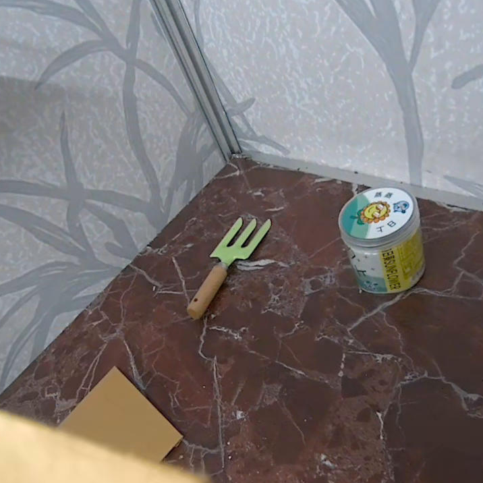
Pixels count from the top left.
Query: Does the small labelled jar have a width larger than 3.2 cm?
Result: yes
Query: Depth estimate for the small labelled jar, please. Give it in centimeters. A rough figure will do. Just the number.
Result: 49
